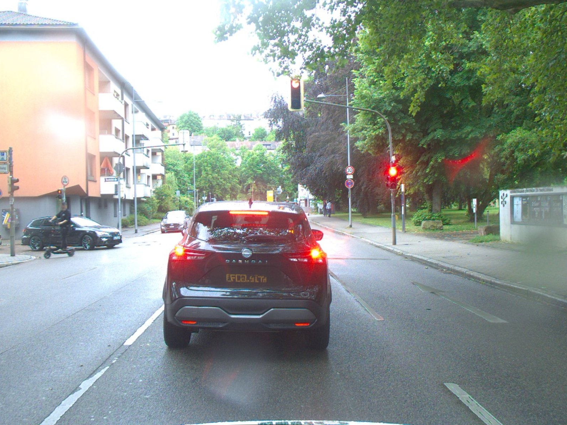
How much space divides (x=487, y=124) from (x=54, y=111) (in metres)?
24.9

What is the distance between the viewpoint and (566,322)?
818 centimetres

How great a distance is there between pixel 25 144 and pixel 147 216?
20.5 m

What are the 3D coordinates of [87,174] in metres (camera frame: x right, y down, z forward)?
(-12.23, -2.29, 35.43)

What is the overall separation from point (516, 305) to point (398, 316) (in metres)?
2.44

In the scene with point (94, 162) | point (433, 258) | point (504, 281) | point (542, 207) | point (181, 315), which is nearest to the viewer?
point (181, 315)

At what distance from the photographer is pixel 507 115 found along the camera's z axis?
31317 millimetres

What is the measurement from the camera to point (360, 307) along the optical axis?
9260 mm

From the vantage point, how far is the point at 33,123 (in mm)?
33485

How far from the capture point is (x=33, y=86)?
33.5 m

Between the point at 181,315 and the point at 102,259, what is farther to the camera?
the point at 102,259

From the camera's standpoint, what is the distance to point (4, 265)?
17.5 meters

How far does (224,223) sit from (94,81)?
117 feet

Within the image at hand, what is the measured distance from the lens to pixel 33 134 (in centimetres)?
3348

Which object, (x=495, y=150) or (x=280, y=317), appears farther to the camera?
(x=495, y=150)

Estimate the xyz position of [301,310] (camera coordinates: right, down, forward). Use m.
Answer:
(0.17, 0.92, 5.69)

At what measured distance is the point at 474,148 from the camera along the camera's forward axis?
1307 inches

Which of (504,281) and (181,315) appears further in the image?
(504,281)

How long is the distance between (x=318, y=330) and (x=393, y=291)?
5599 millimetres

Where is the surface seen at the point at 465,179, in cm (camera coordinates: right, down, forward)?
(1087, -192, 3439)

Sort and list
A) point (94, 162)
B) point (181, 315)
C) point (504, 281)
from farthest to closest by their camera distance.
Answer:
point (94, 162)
point (504, 281)
point (181, 315)

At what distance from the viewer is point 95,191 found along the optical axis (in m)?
37.7

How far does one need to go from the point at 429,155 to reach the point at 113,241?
19103mm
